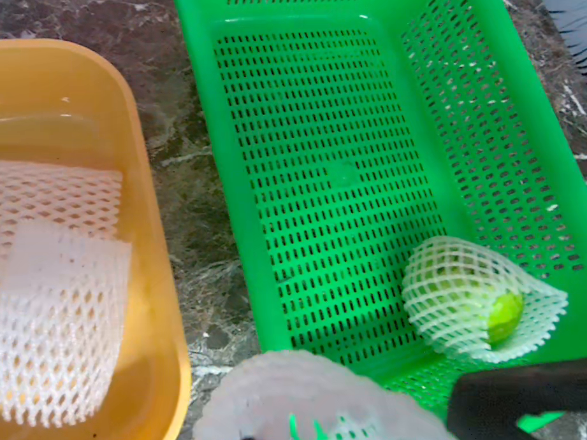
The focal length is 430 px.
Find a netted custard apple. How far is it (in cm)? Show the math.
Location: (475, 300)
Edge pixels: (445, 354), (503, 256)
Apparent span = √((503 − 445)² + (354 − 256)²) = 114 px
True span ≈ 7.4 cm
Distance from the camera = focal length × true span / apparent span = 430 × 7.4 / 114 = 27.9 cm
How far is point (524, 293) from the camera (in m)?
0.274
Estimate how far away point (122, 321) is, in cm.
24.4
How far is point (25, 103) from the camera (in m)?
0.296
